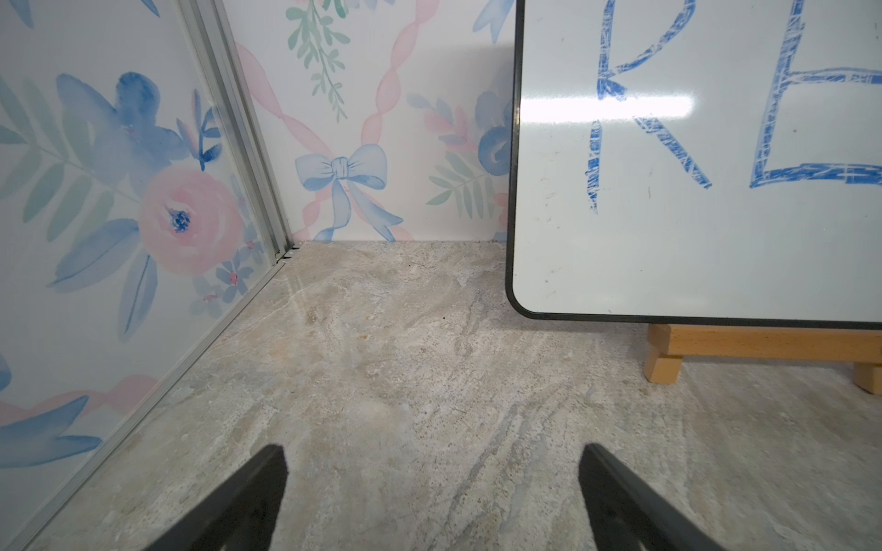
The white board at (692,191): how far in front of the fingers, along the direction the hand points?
It's 158 mm.
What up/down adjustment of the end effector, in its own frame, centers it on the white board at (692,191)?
It's 43 mm up.
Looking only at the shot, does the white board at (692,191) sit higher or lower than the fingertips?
In the shot, the white board at (692,191) appears higher than the fingertips.
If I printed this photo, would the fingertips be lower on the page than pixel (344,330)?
Yes.
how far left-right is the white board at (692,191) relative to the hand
183 mm to the right.
